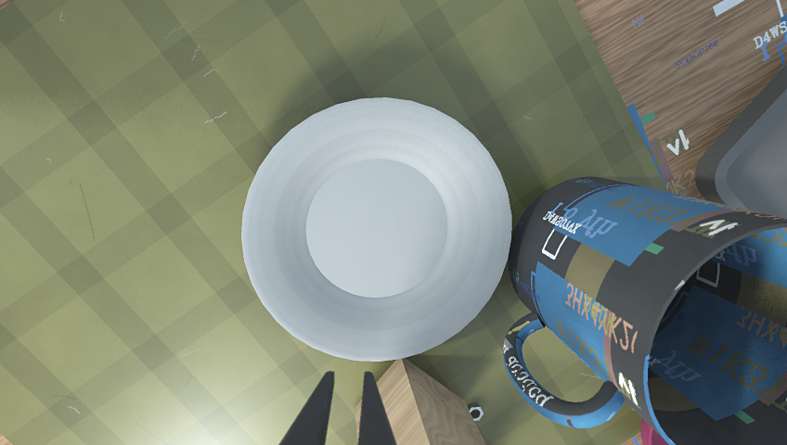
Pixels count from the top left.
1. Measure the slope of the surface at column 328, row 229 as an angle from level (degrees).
0°.
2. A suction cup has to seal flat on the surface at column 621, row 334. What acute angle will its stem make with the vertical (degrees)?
90°.
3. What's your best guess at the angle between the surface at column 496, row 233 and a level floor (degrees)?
30°.
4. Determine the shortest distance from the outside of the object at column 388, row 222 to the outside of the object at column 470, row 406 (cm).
6.0 cm.
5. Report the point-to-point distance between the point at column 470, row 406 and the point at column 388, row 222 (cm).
13.2 cm.
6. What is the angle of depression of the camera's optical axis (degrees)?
75°.
